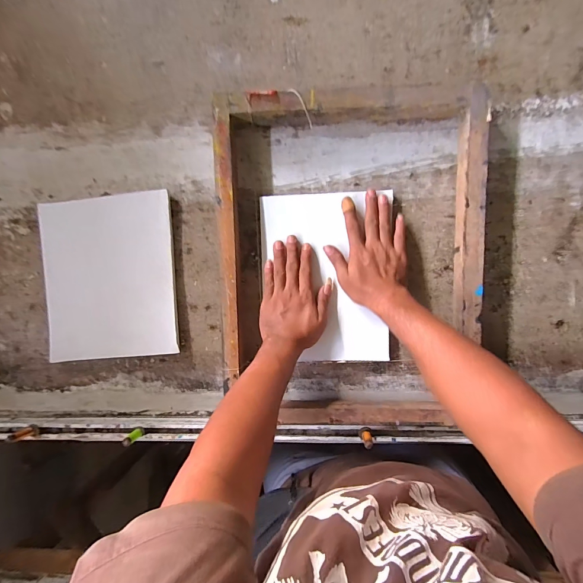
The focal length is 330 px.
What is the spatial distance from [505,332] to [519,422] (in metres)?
0.253

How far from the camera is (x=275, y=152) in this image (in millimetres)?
561

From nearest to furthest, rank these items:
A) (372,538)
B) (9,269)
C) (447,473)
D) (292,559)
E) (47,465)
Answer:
(292,559) → (372,538) → (447,473) → (9,269) → (47,465)

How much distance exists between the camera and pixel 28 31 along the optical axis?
1.901 ft

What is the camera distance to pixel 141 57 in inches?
22.45

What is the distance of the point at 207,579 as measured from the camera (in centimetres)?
21.4

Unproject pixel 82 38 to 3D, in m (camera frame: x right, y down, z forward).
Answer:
(-0.329, -0.392, 0.574)

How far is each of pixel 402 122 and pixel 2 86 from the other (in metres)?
0.650

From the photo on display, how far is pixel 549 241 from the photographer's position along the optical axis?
0.519m

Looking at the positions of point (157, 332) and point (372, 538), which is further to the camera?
point (157, 332)

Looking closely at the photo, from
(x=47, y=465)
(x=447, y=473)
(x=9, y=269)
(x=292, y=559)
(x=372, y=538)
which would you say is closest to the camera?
(x=292, y=559)

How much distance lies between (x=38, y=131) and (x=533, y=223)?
0.809m

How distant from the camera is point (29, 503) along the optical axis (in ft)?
3.652

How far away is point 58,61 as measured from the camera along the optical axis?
22.80 inches

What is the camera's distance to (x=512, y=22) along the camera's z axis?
1.707ft

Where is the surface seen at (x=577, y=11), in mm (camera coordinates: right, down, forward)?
(415, -399, 509)

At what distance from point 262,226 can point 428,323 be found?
11.79 inches

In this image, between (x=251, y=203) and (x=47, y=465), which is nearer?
(x=251, y=203)

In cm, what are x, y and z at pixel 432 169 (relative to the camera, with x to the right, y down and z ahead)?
(22.5, -18.8, 54.1)

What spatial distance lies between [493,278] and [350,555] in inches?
17.97

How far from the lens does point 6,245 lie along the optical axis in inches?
23.22

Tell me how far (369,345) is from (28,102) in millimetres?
682
